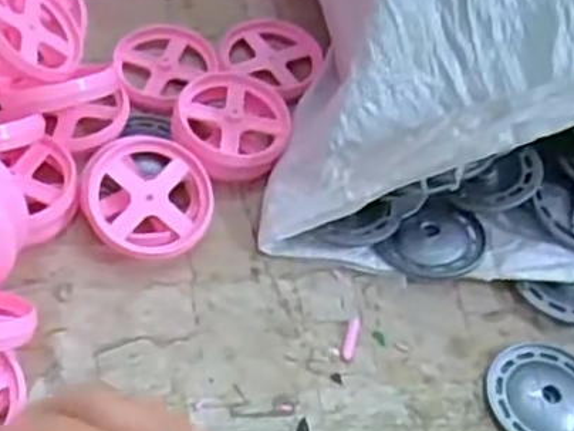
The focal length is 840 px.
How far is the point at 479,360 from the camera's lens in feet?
1.39

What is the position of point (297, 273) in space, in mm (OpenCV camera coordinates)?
(5, 30, 442)

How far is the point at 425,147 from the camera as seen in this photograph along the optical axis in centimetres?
40.7

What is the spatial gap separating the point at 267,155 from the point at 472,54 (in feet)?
0.38

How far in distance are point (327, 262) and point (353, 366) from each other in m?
0.06

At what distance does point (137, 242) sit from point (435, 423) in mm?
168

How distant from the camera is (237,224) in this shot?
0.46 metres

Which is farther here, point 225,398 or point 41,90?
point 41,90

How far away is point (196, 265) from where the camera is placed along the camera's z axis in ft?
1.43

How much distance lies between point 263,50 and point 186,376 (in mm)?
227

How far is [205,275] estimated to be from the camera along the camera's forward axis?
0.43m

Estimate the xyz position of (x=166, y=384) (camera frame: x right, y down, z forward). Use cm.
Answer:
(-5.6, 7.9, 39.1)

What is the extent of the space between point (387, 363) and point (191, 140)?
6.09 inches

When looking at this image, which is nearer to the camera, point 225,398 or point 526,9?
point 225,398

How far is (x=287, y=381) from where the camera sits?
402 millimetres

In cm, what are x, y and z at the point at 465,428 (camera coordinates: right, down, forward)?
(8.2, 9.9, 40.2)

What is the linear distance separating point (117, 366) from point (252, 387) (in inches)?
2.54

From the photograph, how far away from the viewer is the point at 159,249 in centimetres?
41.9

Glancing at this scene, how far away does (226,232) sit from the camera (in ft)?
1.48

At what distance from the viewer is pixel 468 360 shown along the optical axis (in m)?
0.42
